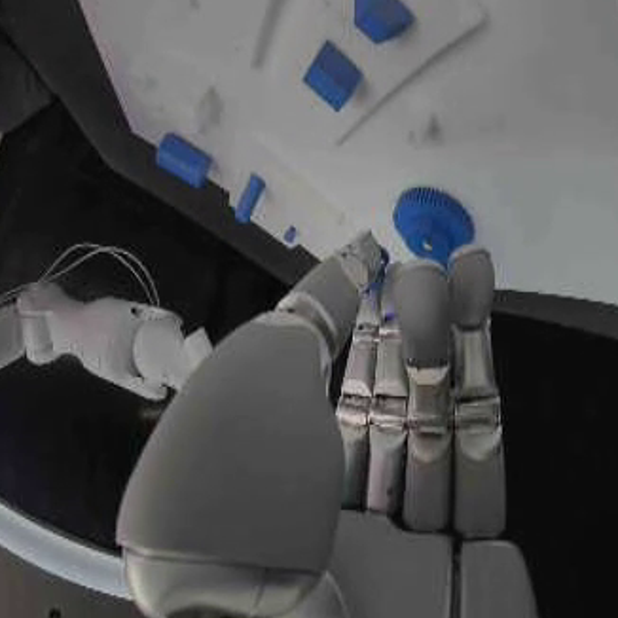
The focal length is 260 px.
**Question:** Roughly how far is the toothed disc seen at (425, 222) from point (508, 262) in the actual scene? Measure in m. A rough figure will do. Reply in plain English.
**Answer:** The vector from the toothed disc seen at (425, 222) to point (508, 262) has a length of 0.07 metres.

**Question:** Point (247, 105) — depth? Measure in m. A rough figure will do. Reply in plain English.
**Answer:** The range from the camera to point (247, 105) is 0.17 metres.

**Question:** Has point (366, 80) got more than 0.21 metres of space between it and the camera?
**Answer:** nope

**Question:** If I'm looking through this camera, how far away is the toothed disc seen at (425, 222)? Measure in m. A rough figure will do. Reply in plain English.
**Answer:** The depth of the toothed disc seen at (425, 222) is 0.16 metres.

